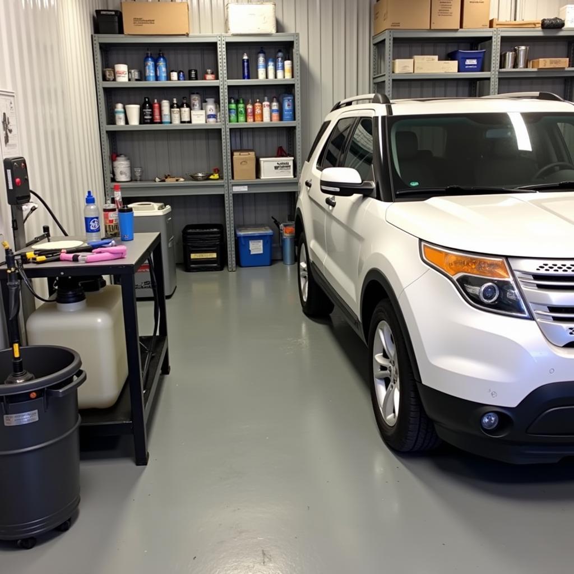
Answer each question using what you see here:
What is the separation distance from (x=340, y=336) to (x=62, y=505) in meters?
2.60

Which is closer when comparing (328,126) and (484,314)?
(484,314)

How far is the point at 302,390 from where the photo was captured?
353cm

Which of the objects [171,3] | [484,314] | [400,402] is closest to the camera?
[484,314]

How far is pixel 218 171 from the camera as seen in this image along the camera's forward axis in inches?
282

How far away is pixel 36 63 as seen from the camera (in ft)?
12.6

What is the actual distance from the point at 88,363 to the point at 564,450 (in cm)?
207

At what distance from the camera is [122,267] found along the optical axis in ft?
8.16

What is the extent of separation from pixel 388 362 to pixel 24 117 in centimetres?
254

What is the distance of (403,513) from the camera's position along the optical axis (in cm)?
235

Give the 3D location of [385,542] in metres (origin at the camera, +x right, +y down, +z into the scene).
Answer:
(0.37, 0.95, 2.18)

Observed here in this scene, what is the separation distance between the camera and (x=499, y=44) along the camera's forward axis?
6695mm

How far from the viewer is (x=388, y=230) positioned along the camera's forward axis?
2.64m

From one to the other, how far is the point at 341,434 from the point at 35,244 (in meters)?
1.88

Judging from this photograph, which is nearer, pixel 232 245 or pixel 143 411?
pixel 143 411

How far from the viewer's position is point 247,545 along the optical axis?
7.16ft

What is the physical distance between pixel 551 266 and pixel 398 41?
5771mm

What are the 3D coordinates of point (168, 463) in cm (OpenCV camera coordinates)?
(-56, 84, 277)

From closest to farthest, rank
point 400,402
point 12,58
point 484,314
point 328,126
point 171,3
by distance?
point 484,314, point 400,402, point 12,58, point 328,126, point 171,3

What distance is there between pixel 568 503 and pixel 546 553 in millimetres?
354

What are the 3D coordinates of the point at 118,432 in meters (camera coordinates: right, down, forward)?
(-0.78, 0.67, 2.70)

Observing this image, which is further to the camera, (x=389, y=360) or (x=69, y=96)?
(x=69, y=96)

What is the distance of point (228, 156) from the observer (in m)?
6.69
